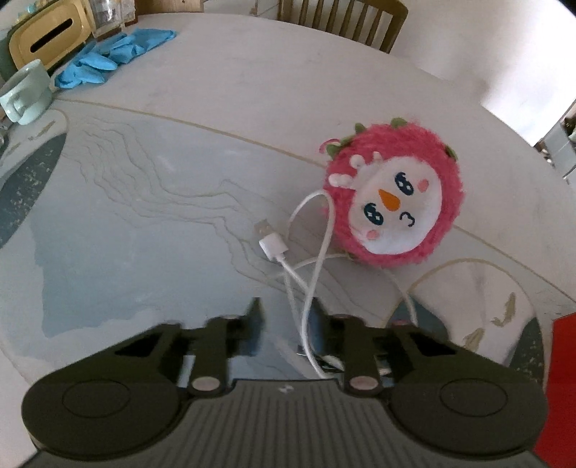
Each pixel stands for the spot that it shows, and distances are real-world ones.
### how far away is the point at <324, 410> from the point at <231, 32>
472 millimeters

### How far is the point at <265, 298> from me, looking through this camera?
180 millimeters

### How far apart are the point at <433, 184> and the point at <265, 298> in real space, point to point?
131 millimeters

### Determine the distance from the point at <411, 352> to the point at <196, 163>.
213 millimeters

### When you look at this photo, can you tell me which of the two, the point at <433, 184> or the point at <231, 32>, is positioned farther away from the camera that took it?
The point at <231, 32>

